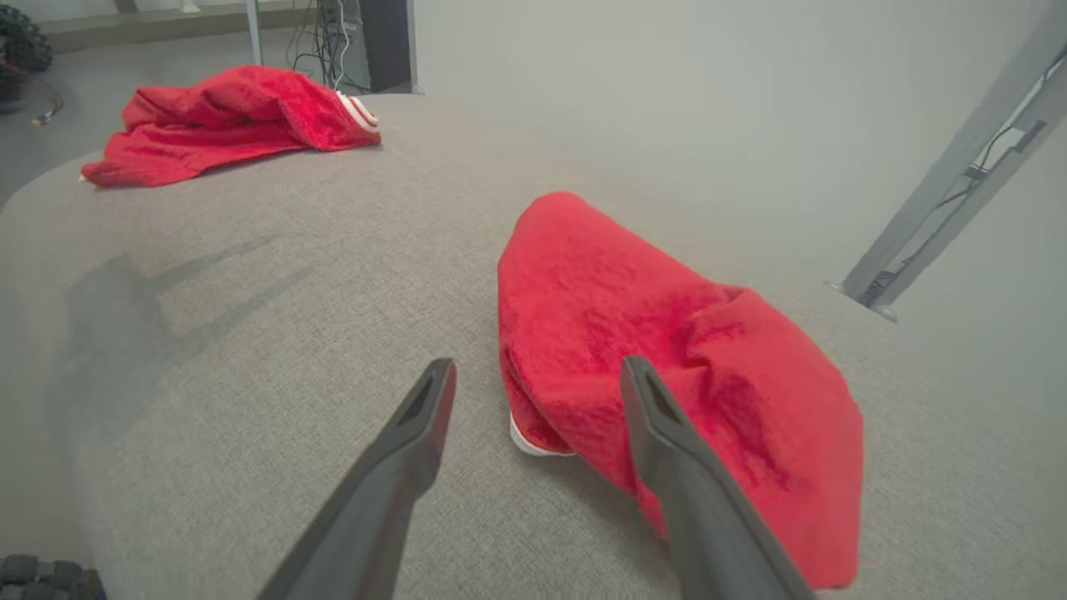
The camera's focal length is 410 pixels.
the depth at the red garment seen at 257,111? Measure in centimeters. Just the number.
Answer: 34.8
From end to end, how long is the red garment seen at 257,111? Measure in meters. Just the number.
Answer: 0.206
